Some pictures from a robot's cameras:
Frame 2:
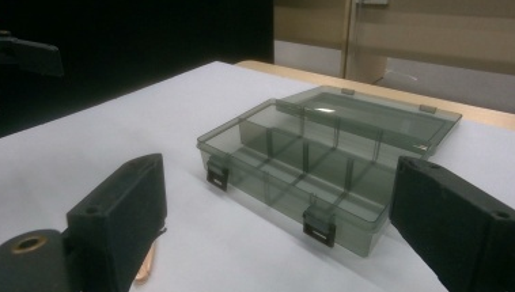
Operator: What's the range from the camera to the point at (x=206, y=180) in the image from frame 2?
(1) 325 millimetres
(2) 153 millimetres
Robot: (1)
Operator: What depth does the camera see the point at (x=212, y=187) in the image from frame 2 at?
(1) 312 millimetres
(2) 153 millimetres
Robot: (1)
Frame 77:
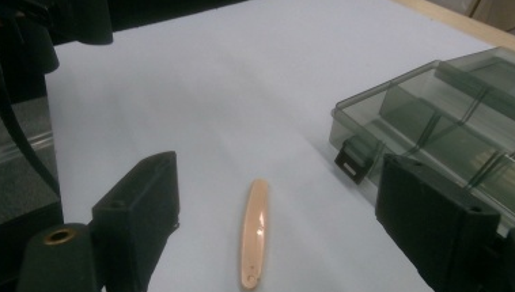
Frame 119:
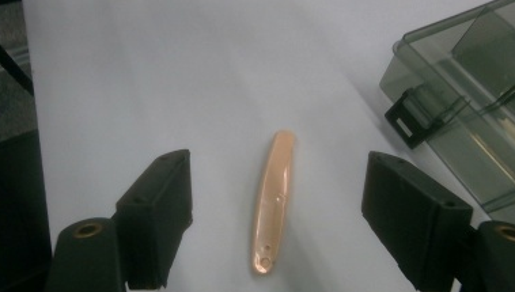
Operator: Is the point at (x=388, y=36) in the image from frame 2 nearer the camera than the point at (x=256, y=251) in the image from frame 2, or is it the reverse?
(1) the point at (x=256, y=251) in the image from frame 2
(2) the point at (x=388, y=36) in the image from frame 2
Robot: (1)
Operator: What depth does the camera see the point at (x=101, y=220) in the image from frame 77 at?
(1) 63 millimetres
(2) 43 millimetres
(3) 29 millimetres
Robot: (1)
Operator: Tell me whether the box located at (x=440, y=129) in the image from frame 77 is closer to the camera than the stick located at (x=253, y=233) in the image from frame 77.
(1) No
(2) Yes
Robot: (1)
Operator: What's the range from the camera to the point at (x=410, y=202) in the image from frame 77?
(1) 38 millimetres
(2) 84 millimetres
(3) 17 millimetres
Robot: (2)
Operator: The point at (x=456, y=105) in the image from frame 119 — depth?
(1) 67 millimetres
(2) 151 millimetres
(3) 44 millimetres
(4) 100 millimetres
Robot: (2)
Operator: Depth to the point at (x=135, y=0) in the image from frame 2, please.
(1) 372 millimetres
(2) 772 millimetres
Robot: (2)
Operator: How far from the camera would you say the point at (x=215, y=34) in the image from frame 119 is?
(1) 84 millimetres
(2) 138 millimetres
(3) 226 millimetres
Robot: (3)
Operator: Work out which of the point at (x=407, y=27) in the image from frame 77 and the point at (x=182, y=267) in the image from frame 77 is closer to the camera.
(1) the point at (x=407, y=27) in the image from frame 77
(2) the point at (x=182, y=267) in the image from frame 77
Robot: (2)
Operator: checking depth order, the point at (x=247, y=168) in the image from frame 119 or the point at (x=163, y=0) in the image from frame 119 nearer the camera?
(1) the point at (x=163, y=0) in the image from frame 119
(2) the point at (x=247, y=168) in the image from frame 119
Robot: (2)
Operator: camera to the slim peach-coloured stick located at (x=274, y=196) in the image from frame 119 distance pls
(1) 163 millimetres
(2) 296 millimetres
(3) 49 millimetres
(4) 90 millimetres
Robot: (1)
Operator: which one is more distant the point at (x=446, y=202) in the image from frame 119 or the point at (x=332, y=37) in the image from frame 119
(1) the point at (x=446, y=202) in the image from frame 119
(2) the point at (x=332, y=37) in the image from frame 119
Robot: (2)
